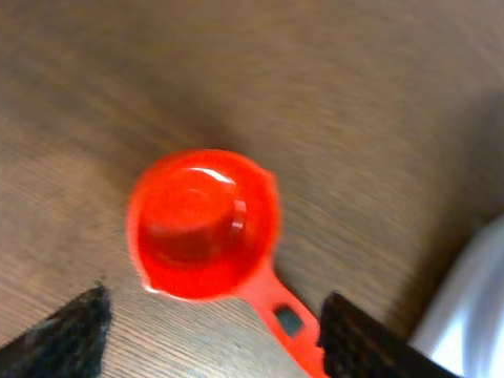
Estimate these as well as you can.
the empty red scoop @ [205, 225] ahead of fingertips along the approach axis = 2.3 in
